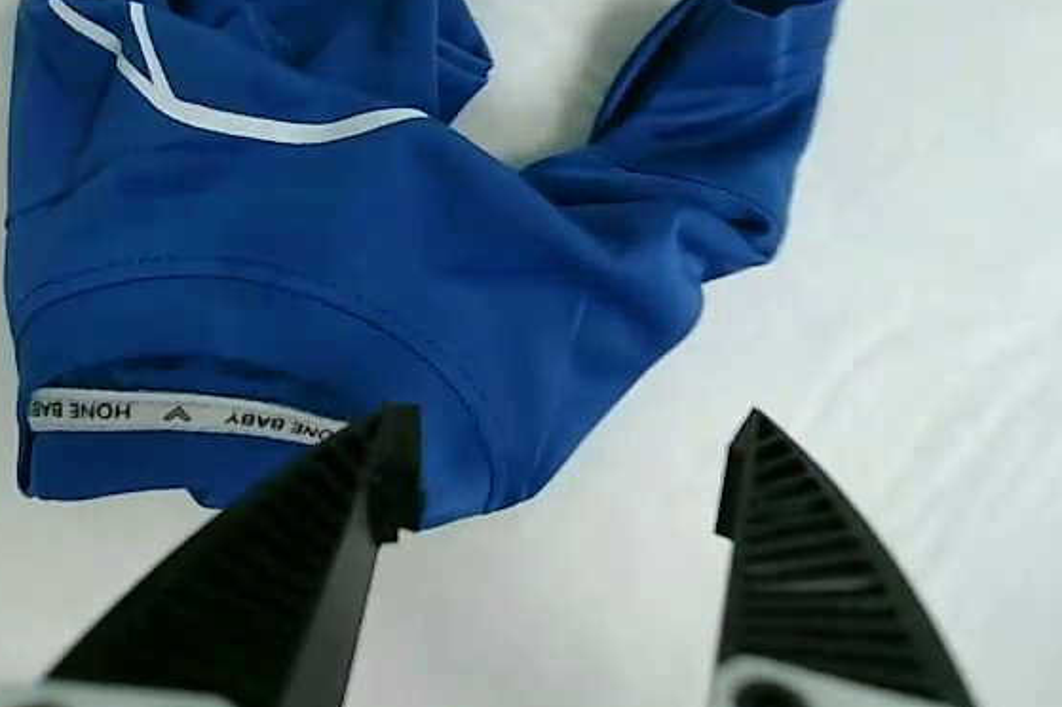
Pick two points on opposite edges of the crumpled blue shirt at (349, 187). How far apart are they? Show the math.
Actual span ≈ 18.0 cm
Edges: (9, 163), (788, 219)
Span in the image = √((788 − 9)² + (219 − 163)²) = 781 px
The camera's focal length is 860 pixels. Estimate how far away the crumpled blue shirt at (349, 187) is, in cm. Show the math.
Depth = focal length × actual span ÷ span in the image = 860 × 18.0 ÷ 781 = 19.8 cm
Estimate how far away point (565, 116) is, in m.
0.213
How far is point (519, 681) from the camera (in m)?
0.236
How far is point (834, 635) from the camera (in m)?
0.084
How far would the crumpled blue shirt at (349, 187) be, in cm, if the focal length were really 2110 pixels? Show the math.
Depth = focal length × actual span ÷ span in the image = 2110 × 18.0 ÷ 781 = 48.6 cm
